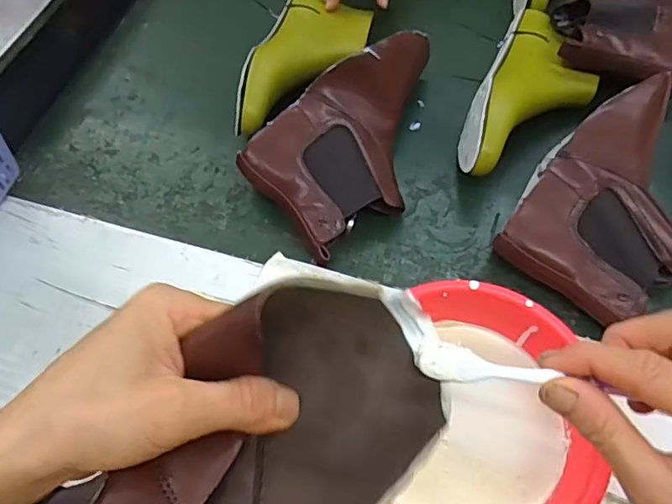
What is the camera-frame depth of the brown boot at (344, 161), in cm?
57.6
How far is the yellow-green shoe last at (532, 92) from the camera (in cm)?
59.6
